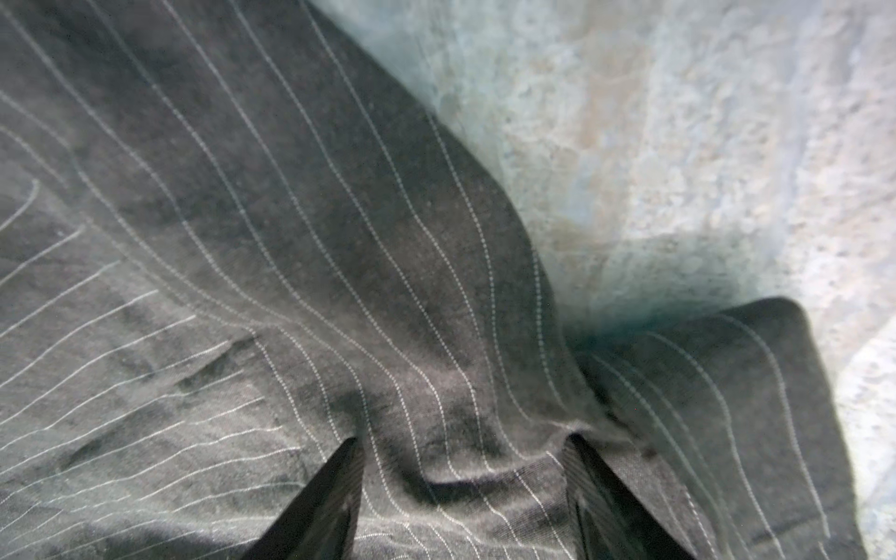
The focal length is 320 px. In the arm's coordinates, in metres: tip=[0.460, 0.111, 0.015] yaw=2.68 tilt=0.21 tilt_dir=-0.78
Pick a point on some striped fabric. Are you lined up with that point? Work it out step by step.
Striped fabric: pixel (275, 283)
Where the gripper would land: (453, 447)
Gap right in the image ≈ -0.046 m
Gap up in the image ≈ 0.050 m
Image right, in the arm's axes = (cos(yaw), sin(yaw)) = (cos(2.68), sin(2.68)) = (-0.895, 0.445)
Image up, in the arm's axes = (-sin(yaw), cos(yaw)) = (-0.445, -0.895)
Move = gap right × image right + gap up × image up = -0.046 × (-0.895, 0.445) + 0.050 × (-0.445, -0.895) = (0.019, -0.065) m
New position = tip + move = (0.460, 0.111) + (0.019, -0.065) = (0.479, 0.046) m
Length of the move = √(0.019² + (-0.065)²) = 0.068 m
Lined up (within 0.02 m)? 0.068 ≥ 0.02, so no
